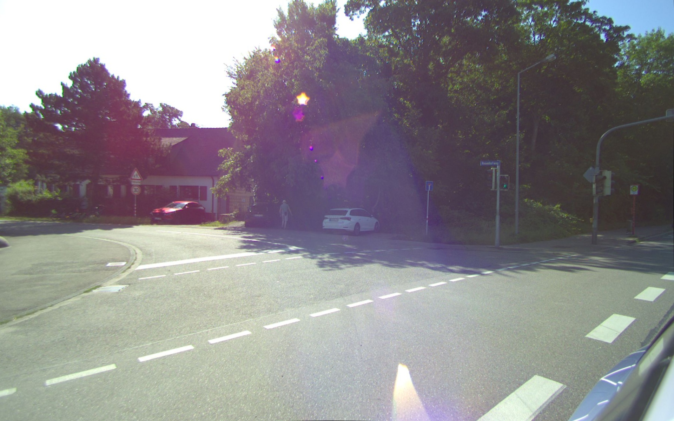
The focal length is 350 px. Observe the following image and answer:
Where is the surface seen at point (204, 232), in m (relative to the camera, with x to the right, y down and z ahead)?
(-5.92, 1.14, 16.09)

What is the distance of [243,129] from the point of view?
1798 cm

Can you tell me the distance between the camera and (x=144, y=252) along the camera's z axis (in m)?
10.2

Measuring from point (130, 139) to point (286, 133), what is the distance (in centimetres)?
1395

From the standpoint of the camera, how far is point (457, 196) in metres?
26.1

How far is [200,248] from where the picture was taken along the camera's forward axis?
10870 millimetres

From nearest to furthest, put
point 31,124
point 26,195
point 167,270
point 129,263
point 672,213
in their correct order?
1. point 167,270
2. point 129,263
3. point 31,124
4. point 26,195
5. point 672,213

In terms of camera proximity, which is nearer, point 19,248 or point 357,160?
point 19,248

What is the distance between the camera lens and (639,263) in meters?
10.0

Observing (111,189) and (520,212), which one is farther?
(111,189)

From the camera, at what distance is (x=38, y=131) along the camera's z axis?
23.0 metres

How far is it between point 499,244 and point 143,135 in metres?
25.5

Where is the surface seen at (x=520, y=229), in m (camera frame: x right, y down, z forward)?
(9.56, 1.16, 17.70)

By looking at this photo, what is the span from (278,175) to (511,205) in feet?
51.9

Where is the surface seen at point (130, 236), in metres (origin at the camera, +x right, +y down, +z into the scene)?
(-8.25, 1.16, 14.19)

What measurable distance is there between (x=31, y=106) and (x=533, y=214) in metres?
33.4

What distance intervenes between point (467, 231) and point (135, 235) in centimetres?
1549

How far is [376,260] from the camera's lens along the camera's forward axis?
925cm

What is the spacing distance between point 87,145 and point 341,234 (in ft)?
62.0

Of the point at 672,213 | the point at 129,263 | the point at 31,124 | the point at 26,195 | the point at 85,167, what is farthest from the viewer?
the point at 672,213

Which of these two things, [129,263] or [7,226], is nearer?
[129,263]

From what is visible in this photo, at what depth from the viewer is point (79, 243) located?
11.6 m

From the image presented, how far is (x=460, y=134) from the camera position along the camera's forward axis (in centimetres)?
2690
